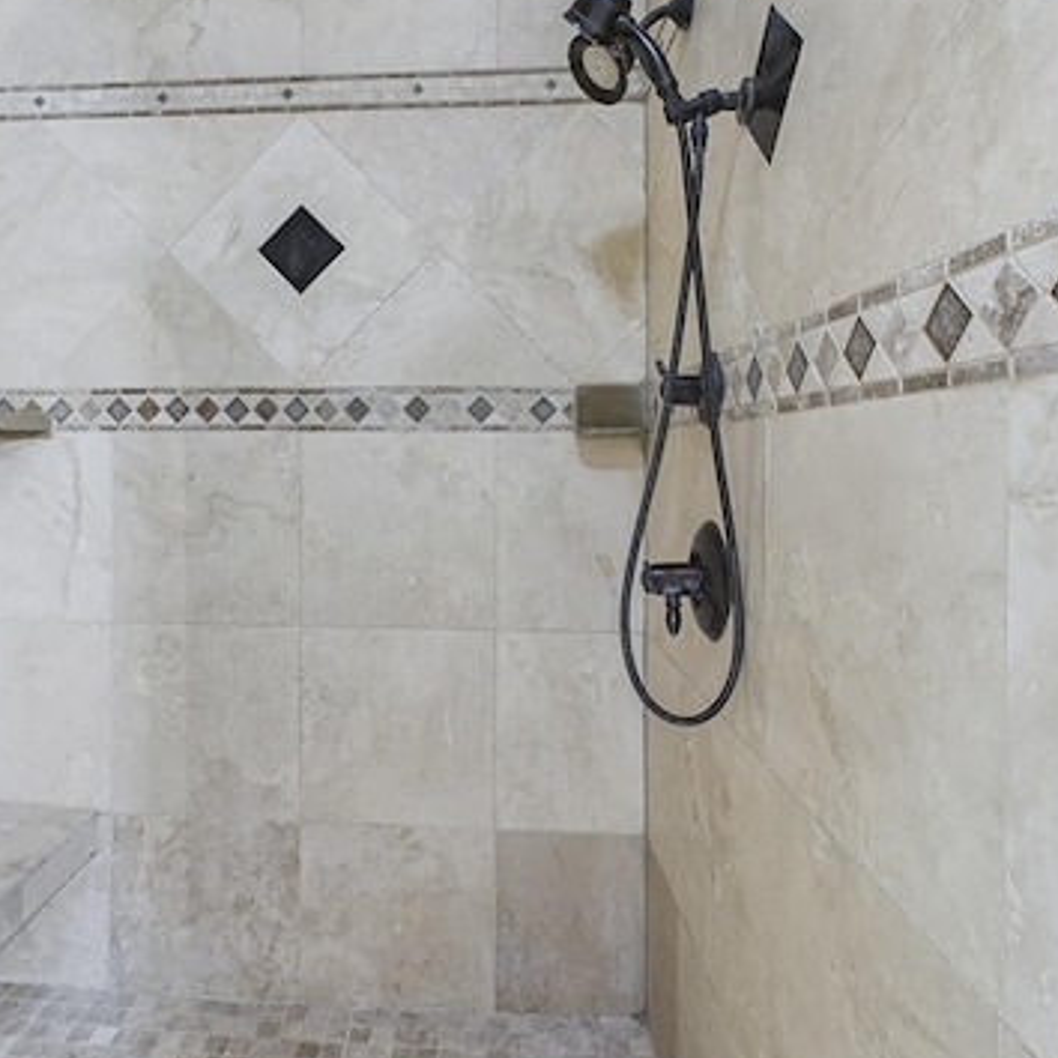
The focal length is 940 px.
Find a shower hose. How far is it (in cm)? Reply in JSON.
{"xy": [715, 425], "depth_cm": 118.6}
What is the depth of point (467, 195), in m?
1.677
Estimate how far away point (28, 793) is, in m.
1.750
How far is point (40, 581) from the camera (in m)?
1.761
